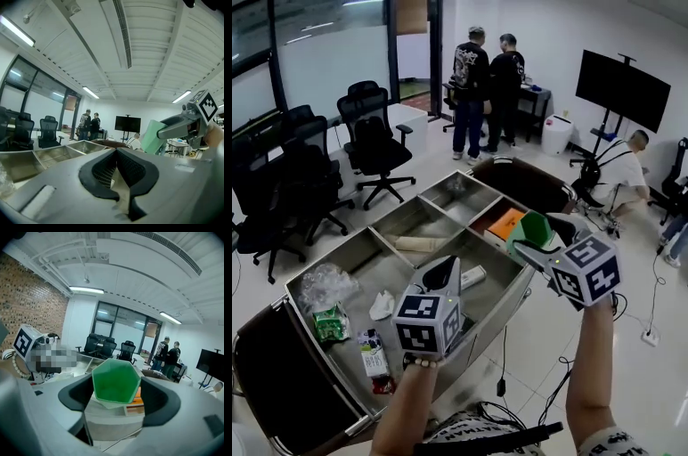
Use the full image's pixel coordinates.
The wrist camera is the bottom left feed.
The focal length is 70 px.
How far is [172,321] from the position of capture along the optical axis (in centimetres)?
248.2

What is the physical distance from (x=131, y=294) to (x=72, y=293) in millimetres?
2641

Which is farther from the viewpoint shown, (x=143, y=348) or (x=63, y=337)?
(x=143, y=348)

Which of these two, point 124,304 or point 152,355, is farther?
point 152,355

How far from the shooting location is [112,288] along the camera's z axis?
6.481ft

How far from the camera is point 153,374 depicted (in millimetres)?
604

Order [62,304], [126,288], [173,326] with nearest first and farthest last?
[126,288]
[62,304]
[173,326]

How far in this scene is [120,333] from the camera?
312.5cm

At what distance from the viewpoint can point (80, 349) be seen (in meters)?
2.942

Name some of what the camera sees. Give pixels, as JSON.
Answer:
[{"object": "green hexagonal cup", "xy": [115, 380]}]

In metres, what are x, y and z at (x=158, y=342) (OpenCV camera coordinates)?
(2.470, -0.100, 3.063)

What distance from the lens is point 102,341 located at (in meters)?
3.182

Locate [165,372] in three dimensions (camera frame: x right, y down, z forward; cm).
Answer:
(197.9, 109.4, 192.8)

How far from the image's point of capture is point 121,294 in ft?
7.465

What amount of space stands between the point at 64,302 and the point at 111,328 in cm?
244.2

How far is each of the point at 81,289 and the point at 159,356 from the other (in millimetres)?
3366

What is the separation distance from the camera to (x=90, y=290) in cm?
165.0

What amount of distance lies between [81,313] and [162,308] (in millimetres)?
3525
